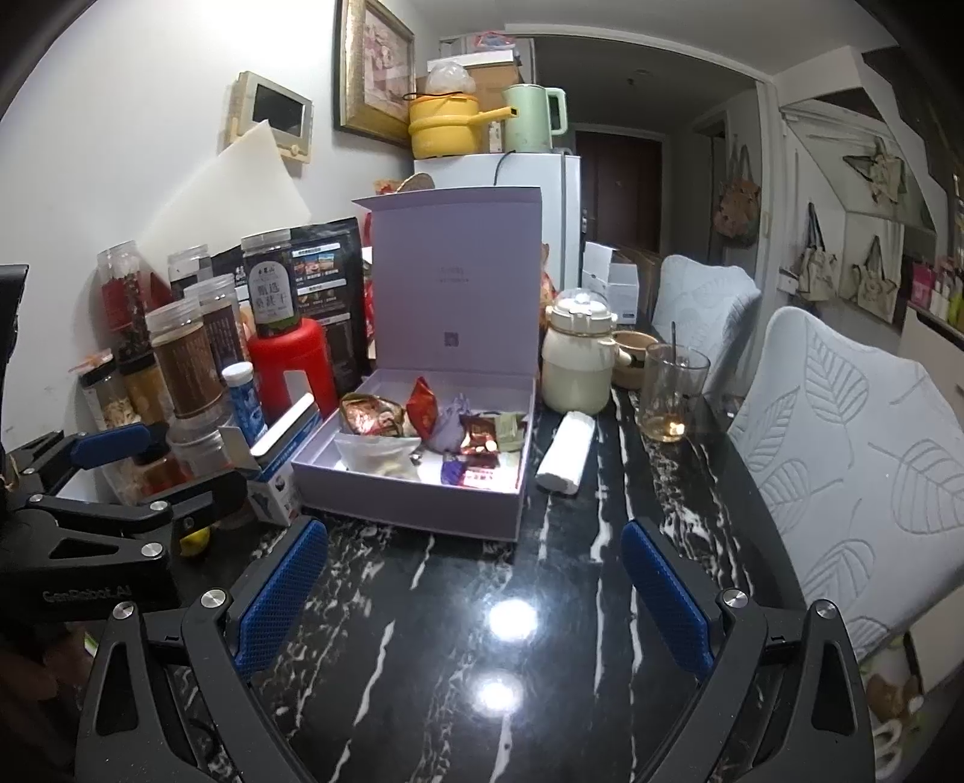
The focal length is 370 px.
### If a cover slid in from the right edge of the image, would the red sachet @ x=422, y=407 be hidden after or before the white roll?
After.

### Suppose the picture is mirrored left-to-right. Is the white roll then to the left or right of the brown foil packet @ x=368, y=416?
Left.

